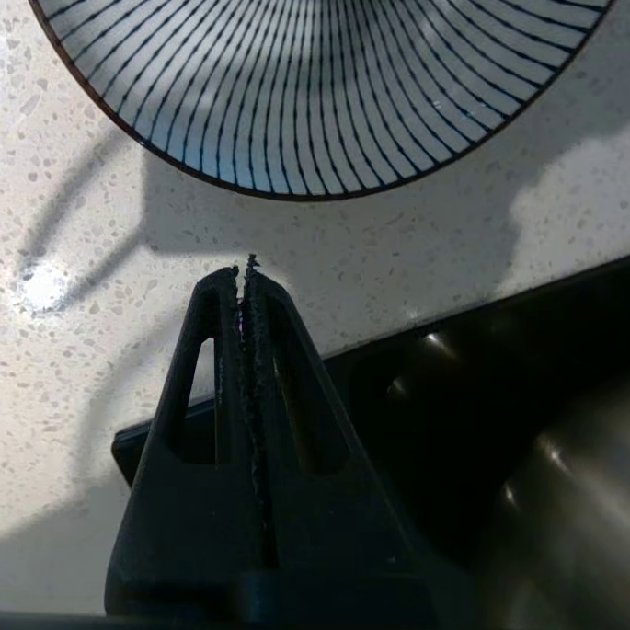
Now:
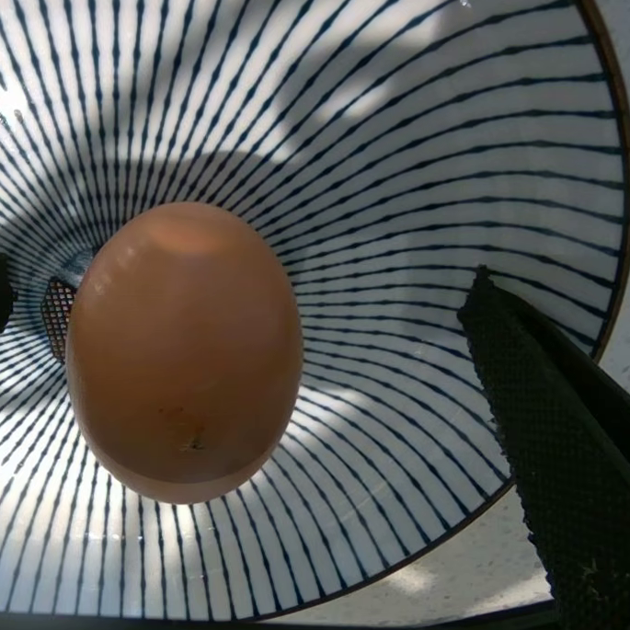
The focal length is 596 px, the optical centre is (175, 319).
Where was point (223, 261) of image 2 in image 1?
out of view
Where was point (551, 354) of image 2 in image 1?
on the gripper
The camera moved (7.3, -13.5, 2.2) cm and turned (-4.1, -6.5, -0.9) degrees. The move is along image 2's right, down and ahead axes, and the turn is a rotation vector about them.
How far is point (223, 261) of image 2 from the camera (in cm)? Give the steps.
Match in image 1: out of view, so can't triangulate
Depth by eye: about 9.7 cm
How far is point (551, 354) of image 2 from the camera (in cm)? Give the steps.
Match in image 1: it moves with the camera, so can't triangulate
Depth by eye: about 9.6 cm
